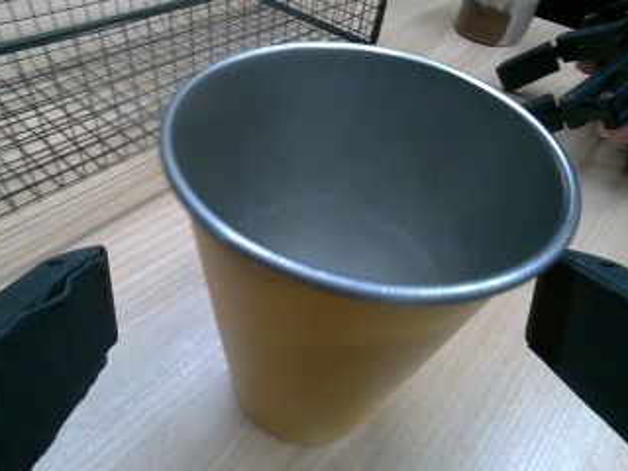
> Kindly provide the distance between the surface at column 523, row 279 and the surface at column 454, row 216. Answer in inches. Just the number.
2.5
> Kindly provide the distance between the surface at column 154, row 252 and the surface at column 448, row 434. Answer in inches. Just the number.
5.9
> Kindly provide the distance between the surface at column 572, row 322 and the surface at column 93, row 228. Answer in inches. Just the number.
8.0
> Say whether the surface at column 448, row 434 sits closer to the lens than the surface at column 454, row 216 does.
No.
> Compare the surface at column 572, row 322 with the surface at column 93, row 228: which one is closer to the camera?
surface at column 572, row 322
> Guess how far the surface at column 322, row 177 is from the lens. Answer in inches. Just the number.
5.5
